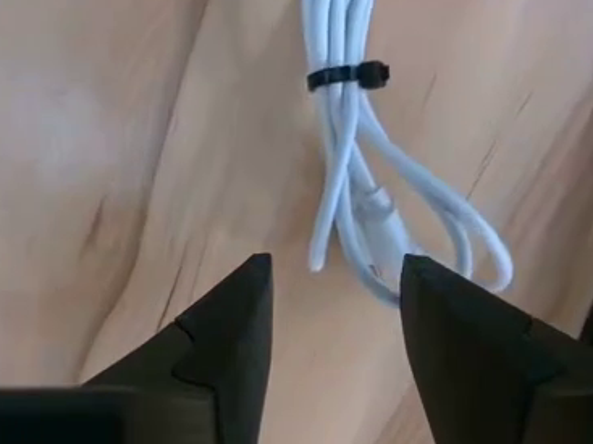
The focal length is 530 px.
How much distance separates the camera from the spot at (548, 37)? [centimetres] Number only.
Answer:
15
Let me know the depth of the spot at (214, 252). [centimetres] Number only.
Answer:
14
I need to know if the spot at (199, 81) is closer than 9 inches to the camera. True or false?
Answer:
true
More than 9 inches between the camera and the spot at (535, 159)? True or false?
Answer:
false
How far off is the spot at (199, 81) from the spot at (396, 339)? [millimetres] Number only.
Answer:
90
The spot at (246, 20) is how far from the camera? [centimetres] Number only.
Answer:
14
